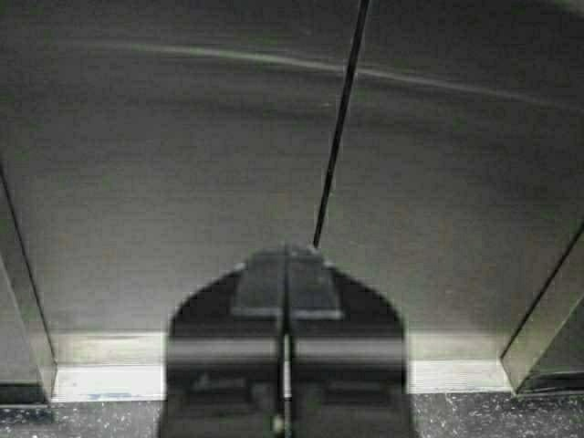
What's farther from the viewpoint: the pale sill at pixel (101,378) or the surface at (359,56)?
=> That's the pale sill at pixel (101,378).
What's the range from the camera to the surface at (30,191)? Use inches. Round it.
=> Roughly 39 inches from the viewpoint.
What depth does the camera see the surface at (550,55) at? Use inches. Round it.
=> Roughly 35 inches from the viewpoint.
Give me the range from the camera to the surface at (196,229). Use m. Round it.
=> Roughly 1.08 meters.
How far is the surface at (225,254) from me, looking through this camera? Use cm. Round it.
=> About 112 centimeters.
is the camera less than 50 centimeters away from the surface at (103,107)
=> nope
